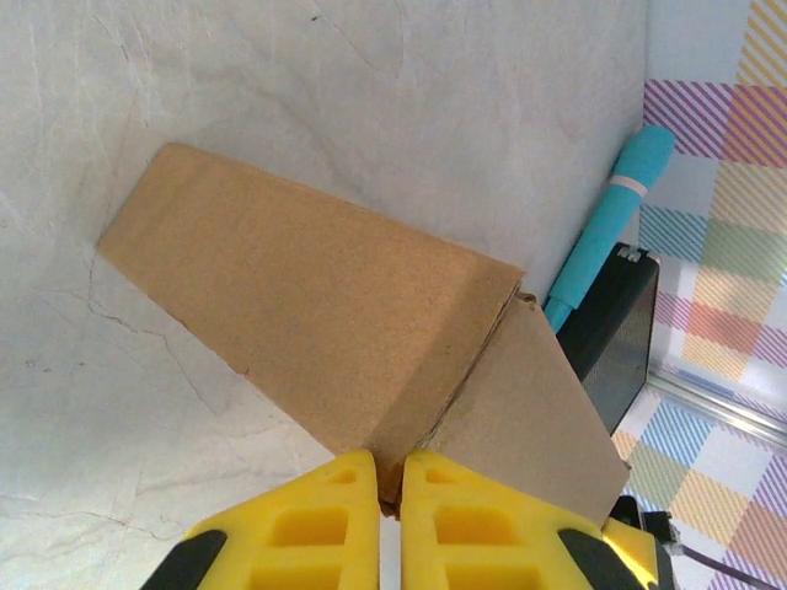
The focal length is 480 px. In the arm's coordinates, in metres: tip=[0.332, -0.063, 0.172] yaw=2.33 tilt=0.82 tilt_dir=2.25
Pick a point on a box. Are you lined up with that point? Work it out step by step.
Box: pixel (319, 320)
Going straight down, the gripper lands at: (301, 412)
Error right in the picture: about 0.012 m
Error up in the picture: about 0.016 m
Picture right, in the arm's axes = (cos(yaw), sin(yaw)) = (cos(2.33), sin(2.33)) = (-0.688, 0.725)
Picture up, in the arm's axes = (-sin(yaw), cos(yaw)) = (-0.725, -0.688)
Move = error right * picture right + error up * picture up = 0.012 * (-0.688, 0.725) + 0.016 * (-0.725, -0.688) = (-0.020, -0.002) m
New position = tip + move = (0.332, -0.063) + (-0.020, -0.002) = (0.312, -0.065) m
Distance to move = sqrt((-0.020)^2 + (-0.002)^2) = 0.02010 m
Lined up (within 0.02 m)? 0.02010 >= 0.02, so no
